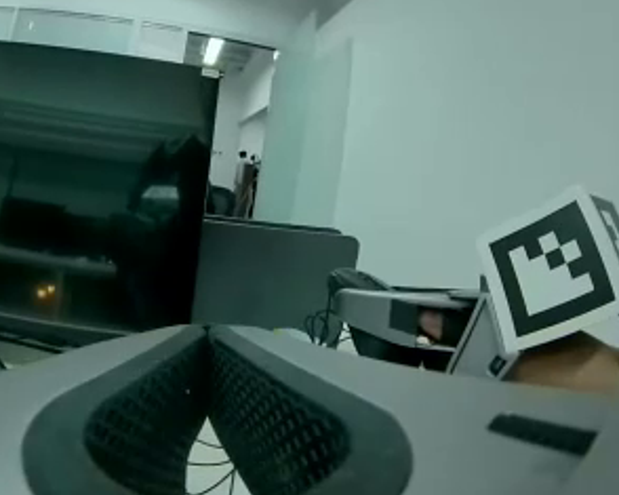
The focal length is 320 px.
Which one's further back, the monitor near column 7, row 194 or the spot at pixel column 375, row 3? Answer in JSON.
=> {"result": "spot at pixel column 375, row 3"}
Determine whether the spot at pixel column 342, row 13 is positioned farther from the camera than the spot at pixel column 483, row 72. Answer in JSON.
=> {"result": true}
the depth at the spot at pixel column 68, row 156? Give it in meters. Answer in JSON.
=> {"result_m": 0.3}
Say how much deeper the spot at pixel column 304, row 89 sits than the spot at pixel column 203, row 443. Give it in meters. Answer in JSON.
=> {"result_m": 2.5}
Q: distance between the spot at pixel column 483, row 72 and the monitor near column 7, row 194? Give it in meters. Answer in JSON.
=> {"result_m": 1.9}
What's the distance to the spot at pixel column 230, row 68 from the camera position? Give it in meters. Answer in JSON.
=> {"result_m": 3.5}
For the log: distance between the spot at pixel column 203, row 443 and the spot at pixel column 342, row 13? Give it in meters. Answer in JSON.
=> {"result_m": 3.1}
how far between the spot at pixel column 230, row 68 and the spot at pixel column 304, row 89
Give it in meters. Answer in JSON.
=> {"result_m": 1.4}
